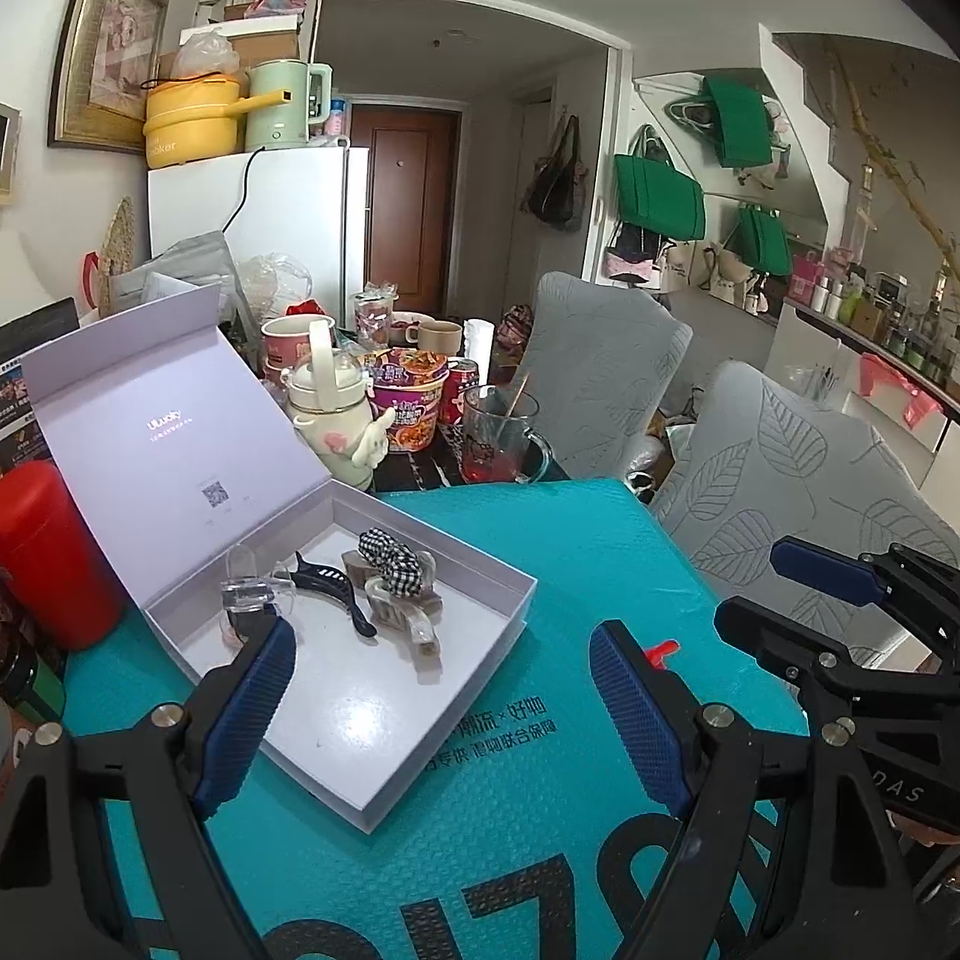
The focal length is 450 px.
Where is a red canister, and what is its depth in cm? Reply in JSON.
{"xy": [462, 371], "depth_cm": 62.1}
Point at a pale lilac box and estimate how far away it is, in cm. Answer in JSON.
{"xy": [179, 461], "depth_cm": 34.5}
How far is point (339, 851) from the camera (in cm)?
21.7
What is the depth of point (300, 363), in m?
0.421
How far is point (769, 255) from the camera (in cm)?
156.7
